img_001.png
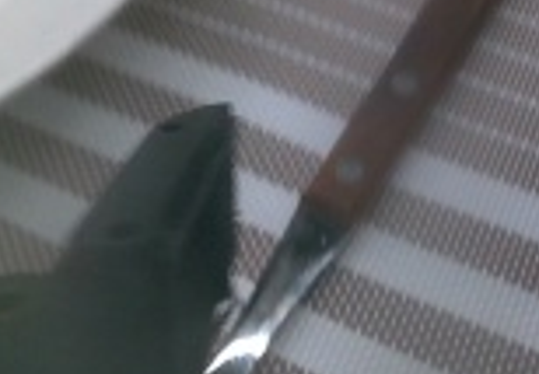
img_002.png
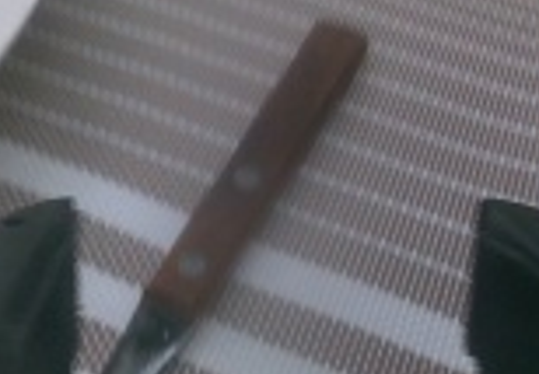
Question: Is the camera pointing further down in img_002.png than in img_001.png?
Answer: no

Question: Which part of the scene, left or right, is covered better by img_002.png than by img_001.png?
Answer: right

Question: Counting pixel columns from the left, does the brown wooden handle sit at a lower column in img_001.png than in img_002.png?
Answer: no

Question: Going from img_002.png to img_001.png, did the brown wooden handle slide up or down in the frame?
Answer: up

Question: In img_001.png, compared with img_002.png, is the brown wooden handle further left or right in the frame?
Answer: right

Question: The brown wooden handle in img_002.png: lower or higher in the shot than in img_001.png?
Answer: lower

